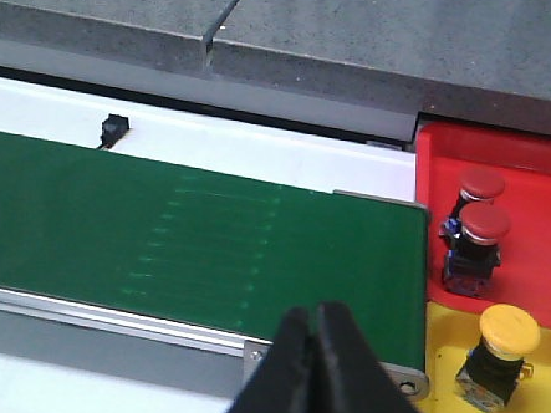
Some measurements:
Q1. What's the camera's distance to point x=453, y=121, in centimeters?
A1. 62.3

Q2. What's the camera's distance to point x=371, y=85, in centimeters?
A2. 60.1

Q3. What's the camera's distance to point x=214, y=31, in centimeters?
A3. 62.5

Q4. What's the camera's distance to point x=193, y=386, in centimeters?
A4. 42.7

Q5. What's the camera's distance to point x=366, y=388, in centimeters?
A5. 8.3

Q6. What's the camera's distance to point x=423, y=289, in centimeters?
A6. 41.5

